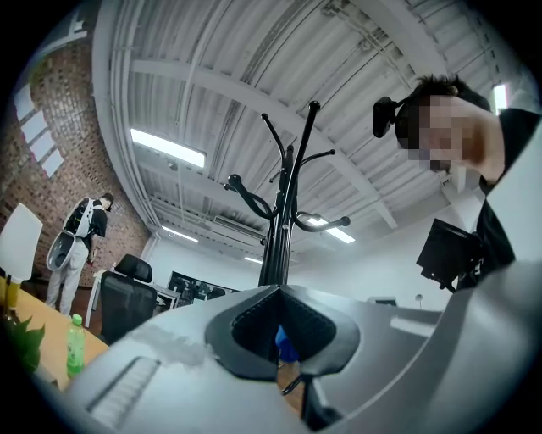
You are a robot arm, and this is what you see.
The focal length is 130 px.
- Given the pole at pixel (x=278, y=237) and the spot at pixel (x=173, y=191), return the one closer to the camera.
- The pole at pixel (x=278, y=237).
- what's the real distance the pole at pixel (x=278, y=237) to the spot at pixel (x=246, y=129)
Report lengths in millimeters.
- 1824 millimeters.
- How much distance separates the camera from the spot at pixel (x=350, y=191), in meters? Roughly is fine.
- 2.11 meters.
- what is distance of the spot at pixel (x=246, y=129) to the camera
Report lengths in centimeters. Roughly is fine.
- 147 centimeters.
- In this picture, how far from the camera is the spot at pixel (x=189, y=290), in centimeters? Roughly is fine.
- 382 centimeters.
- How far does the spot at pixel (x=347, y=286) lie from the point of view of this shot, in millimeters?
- 2774 millimeters.
